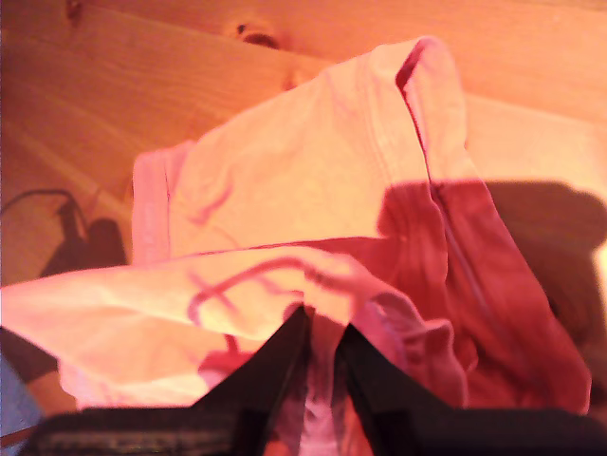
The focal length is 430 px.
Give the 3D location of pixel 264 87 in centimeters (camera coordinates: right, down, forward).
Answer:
(-2.9, -9.0, 27.9)

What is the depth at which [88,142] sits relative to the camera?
1.206 ft

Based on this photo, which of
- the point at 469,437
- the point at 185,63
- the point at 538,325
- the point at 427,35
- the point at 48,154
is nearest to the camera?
the point at 469,437

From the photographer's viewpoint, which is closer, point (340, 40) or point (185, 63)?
point (340, 40)

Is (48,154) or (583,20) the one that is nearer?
(583,20)

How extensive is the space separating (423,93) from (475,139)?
3.4 centimetres

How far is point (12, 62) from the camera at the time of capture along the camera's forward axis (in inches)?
18.36

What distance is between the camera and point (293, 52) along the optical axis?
271 mm

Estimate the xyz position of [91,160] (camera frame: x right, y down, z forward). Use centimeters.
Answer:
(-18.1, -5.7, 36.1)

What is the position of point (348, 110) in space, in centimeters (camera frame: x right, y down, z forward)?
(2.1, -6.3, 23.3)

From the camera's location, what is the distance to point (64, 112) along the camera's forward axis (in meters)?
0.394

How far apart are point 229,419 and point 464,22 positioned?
0.225 m

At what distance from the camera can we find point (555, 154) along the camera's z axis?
7.38 inches

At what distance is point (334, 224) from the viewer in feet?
0.740

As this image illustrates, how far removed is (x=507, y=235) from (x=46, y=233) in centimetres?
37.0

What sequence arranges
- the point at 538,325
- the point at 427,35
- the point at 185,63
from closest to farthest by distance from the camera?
the point at 538,325 → the point at 427,35 → the point at 185,63

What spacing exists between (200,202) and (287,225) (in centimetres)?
6.9

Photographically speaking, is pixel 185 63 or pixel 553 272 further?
pixel 185 63

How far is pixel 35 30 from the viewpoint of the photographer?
450 millimetres

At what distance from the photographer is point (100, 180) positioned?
352 mm

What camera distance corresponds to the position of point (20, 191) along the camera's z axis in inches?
16.31

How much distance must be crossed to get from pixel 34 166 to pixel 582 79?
435 mm

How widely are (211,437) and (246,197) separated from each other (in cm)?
21.5
